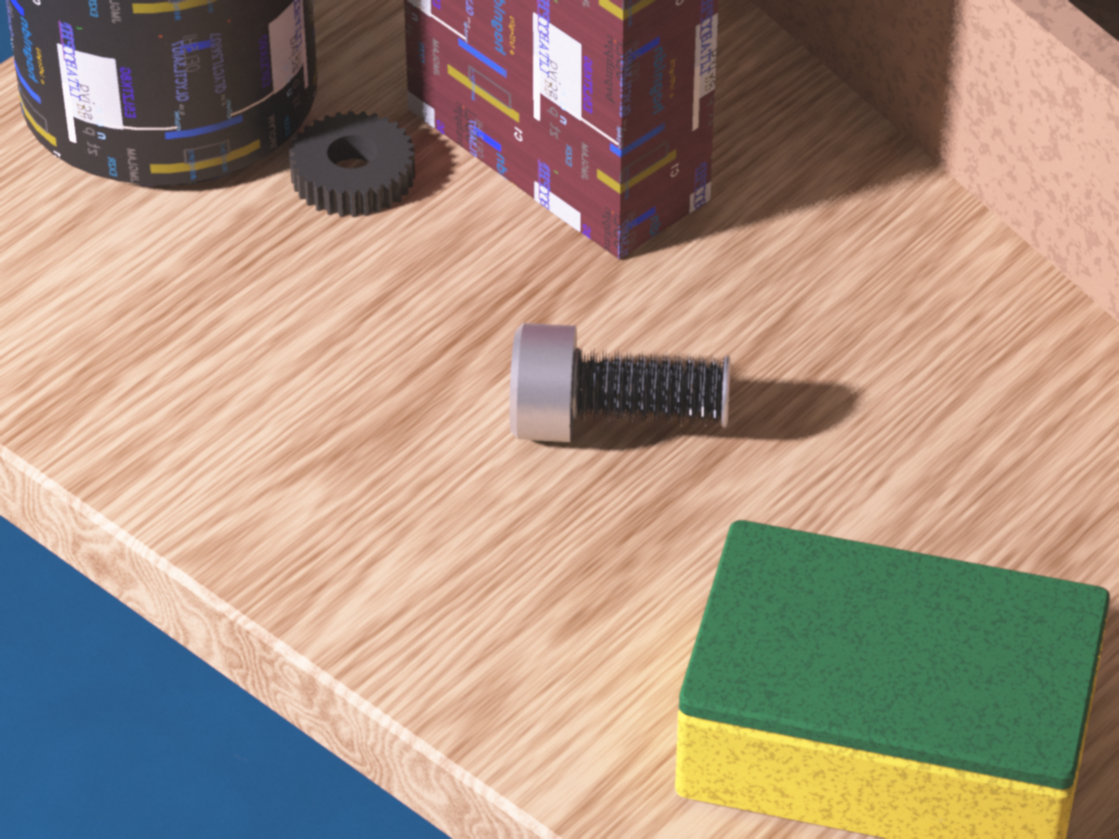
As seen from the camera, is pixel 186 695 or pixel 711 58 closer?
pixel 711 58

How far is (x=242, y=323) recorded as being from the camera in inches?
38.68

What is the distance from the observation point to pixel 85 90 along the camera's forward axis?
39.09 inches

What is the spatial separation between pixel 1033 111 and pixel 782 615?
192mm

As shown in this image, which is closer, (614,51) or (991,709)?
(991,709)

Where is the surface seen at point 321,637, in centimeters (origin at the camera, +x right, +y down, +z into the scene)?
(-6.0, 5.5, 90.3)

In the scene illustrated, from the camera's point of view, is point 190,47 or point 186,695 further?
point 186,695

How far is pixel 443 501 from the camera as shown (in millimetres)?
936

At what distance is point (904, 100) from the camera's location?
1.03 m

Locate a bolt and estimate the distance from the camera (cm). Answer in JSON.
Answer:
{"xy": [578, 384], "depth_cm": 93.7}

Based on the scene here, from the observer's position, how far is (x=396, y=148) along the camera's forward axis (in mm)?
1019

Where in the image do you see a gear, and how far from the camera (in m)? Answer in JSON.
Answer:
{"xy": [355, 183], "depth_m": 1.009}

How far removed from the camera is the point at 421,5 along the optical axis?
100.9 cm

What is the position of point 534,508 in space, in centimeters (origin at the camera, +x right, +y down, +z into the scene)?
(-0.6, 2.3, 93.4)

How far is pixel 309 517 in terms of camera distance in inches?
36.68

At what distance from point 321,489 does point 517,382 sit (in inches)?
2.34

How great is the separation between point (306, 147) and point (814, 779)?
0.892ft

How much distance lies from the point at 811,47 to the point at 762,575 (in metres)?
0.25

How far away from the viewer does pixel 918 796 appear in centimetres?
84.2
